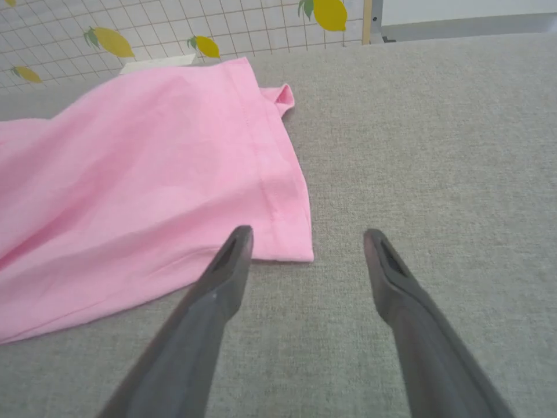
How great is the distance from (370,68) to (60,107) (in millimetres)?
324

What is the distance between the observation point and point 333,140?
0.205 metres

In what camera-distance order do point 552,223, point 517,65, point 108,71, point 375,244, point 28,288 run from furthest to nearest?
point 108,71 → point 517,65 → point 28,288 → point 552,223 → point 375,244

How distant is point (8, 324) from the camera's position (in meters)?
0.163

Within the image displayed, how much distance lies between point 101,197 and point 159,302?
7.5 cm

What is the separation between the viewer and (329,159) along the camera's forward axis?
0.194 meters

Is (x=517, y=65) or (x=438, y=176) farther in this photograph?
(x=517, y=65)

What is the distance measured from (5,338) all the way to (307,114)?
239 millimetres

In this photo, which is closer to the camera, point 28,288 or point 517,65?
point 28,288

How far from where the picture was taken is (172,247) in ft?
0.537

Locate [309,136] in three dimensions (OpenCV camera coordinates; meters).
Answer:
(0.024, -0.054, 0.212)

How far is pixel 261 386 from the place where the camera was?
12.9cm

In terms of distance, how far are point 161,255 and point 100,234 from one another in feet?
0.122

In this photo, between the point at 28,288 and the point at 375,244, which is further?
the point at 28,288

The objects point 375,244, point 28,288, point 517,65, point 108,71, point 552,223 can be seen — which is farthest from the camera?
point 108,71

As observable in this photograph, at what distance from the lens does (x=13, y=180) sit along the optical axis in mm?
176

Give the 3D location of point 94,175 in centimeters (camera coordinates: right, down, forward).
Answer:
(-11.1, -2.0, 17.8)

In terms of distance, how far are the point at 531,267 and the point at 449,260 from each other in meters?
0.039

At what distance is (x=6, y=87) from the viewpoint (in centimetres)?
95.2

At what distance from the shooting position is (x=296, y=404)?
0.123 metres

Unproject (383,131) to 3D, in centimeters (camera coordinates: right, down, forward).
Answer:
(7.6, -5.6, 20.2)

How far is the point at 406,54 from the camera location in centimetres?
26.5

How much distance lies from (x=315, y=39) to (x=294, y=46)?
0.193ft
